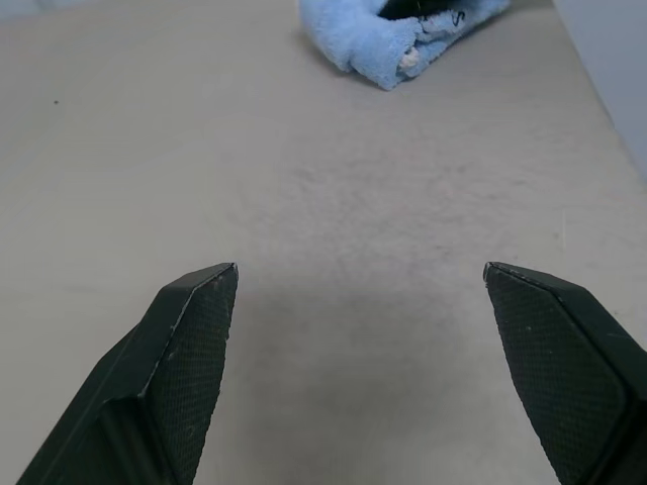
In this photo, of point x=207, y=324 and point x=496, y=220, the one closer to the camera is point x=207, y=324.
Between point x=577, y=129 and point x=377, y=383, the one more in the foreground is point x=377, y=383.
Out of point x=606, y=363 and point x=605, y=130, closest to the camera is point x=606, y=363.
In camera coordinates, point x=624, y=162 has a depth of 8.5 inches.
